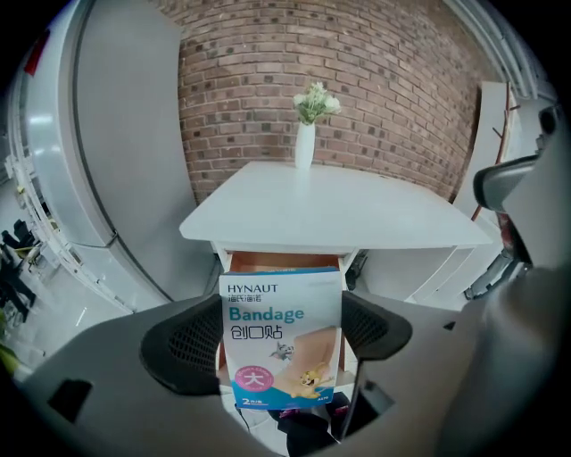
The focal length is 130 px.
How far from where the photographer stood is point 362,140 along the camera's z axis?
0.593 meters

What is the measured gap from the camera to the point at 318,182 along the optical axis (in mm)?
403

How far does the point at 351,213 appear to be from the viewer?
0.249 m

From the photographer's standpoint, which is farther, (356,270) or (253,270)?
(356,270)

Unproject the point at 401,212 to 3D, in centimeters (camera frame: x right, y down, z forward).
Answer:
(30.1, -3.8, 28.2)

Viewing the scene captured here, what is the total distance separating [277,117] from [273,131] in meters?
0.072

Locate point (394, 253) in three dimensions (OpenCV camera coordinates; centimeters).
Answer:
(70.3, 16.2, 70.7)

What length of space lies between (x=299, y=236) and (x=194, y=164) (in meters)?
0.798

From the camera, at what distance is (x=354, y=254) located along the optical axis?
29.7cm

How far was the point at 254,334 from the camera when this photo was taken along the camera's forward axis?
7.0 cm

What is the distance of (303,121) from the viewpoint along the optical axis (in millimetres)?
417

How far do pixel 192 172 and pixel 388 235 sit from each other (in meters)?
0.926

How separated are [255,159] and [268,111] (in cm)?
24.9

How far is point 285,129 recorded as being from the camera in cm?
57.1

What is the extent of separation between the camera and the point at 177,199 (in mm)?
550

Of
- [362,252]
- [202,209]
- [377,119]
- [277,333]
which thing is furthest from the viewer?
[362,252]

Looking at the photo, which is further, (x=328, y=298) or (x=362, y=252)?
(x=362, y=252)

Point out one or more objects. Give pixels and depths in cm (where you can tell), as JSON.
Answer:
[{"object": "brick wall", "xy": [375, 89]}, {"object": "open drawer", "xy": [282, 261], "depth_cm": 37.1}, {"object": "tall grey cabinet", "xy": [116, 134]}]
